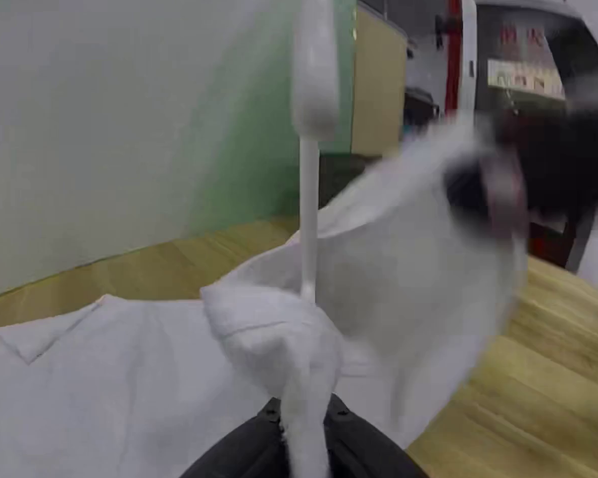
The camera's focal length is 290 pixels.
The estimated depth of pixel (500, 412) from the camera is 0.18 m.
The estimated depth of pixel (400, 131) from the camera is 1.02 m.
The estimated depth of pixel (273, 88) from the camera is 0.60 m.
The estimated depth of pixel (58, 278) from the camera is 0.38 m.
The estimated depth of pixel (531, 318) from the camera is 0.32 m.
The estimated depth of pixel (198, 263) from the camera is 0.45 m.
